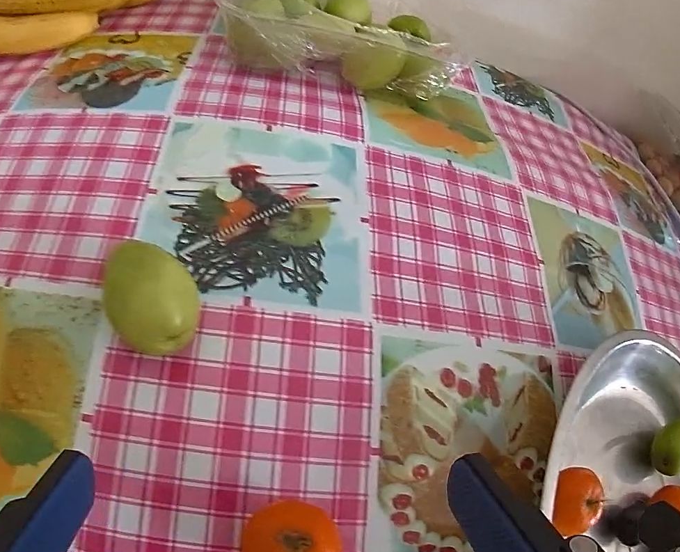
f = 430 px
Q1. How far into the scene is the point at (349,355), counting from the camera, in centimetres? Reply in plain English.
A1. The estimated depth of the point at (349,355) from the camera is 19.7 centimetres.

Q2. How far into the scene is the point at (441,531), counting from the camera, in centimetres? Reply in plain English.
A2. The estimated depth of the point at (441,531) from the camera is 16.8 centimetres.

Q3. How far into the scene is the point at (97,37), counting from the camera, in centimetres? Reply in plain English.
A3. The estimated depth of the point at (97,37) from the camera is 28.0 centimetres.

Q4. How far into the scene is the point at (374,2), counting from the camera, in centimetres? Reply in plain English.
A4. The estimated depth of the point at (374,2) from the camera is 33.9 centimetres.

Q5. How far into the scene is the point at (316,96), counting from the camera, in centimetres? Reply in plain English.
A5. The estimated depth of the point at (316,96) from the camera is 28.5 centimetres.

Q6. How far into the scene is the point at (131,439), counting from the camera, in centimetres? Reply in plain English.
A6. The estimated depth of the point at (131,439) from the camera is 15.1 centimetres.

